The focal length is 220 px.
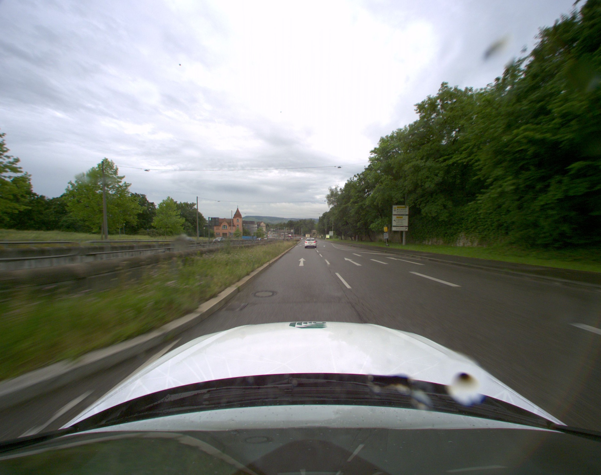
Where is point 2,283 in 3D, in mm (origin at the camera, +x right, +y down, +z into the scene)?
(-4298, 661, 3198)

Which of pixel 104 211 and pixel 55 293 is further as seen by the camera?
pixel 104 211

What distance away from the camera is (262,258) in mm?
12727

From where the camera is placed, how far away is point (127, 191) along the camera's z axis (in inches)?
1412

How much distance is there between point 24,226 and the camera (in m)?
43.5

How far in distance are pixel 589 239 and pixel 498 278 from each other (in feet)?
26.3

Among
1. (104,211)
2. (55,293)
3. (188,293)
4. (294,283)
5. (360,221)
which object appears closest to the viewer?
(55,293)

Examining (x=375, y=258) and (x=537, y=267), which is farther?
(x=375, y=258)

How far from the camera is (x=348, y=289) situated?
638 cm

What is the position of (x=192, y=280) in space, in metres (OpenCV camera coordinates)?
(-2.86, 1.11, 5.73)

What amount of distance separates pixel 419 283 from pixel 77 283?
828cm

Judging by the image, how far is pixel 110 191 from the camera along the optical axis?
35450 mm

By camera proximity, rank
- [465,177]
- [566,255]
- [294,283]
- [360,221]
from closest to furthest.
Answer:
1. [294,283]
2. [566,255]
3. [465,177]
4. [360,221]

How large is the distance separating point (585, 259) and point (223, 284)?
1600 centimetres

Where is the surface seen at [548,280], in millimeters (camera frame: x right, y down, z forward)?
(7873, 1399, 7277)

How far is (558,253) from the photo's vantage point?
11.9 metres

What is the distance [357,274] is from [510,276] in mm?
5506

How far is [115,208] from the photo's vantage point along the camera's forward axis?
33.2 meters

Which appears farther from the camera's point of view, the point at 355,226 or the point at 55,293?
the point at 355,226

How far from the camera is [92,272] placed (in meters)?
4.40

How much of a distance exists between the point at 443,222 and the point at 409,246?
517 centimetres

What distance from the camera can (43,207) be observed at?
177 feet

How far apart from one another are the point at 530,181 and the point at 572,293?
31.1 ft
